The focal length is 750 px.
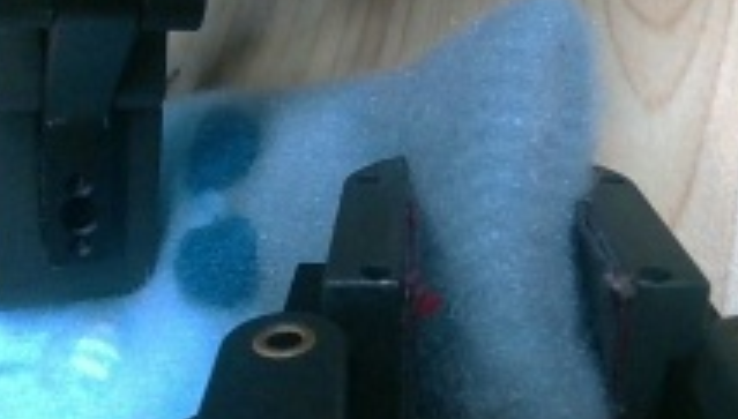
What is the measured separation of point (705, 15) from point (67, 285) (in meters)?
0.109

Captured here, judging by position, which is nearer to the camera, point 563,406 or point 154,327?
point 563,406

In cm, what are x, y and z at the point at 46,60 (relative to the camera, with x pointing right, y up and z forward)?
(-4.1, 1.9, 9.9)

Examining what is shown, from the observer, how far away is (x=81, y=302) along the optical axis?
119 mm

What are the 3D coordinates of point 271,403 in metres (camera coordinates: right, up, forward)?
(-0.008, -0.016, 0.063)

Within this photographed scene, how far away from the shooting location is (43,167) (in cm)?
11.1

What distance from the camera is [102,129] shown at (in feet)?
0.360

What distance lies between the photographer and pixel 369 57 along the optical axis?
0.464 feet

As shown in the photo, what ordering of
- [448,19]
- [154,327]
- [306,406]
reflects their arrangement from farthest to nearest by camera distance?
[448,19]
[154,327]
[306,406]

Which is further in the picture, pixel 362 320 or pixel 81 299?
pixel 81 299

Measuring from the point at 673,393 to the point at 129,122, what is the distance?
83 millimetres

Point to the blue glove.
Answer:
(493, 98)

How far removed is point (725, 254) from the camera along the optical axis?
10.8 centimetres

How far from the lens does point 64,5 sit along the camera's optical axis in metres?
0.091

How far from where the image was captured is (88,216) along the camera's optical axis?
0.119 meters

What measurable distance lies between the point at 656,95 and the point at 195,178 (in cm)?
7.7

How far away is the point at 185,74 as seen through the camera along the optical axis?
0.509 ft
